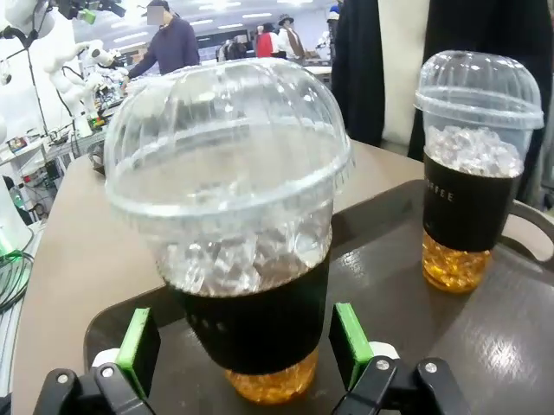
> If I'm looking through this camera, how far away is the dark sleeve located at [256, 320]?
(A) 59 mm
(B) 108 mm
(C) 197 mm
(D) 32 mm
B
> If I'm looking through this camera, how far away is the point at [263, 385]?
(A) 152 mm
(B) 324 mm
A
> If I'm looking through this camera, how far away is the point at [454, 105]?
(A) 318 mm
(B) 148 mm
B
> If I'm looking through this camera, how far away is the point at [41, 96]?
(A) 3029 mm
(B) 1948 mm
B
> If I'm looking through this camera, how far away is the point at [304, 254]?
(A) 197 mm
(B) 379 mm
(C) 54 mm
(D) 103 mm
D
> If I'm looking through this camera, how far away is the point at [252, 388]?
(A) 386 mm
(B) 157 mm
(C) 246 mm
B
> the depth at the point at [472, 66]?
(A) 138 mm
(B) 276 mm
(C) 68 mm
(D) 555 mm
A
